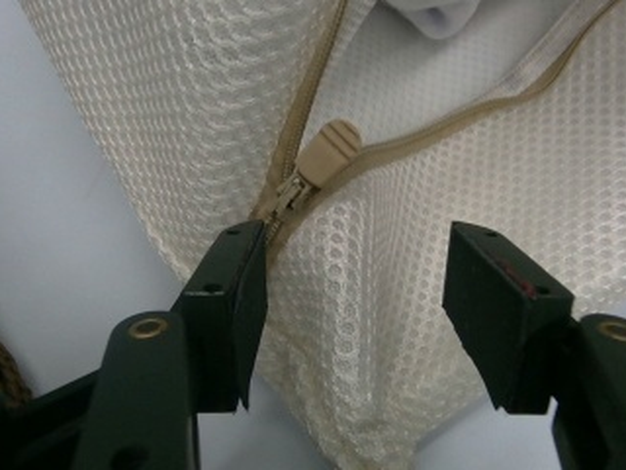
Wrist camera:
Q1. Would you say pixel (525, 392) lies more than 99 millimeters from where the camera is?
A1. no

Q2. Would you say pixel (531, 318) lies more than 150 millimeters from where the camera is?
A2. no

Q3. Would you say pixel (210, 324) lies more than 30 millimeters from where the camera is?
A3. yes

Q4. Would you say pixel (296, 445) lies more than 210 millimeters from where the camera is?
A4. no

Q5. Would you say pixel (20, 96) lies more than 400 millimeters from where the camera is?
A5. no

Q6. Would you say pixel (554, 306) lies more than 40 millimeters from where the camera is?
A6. yes

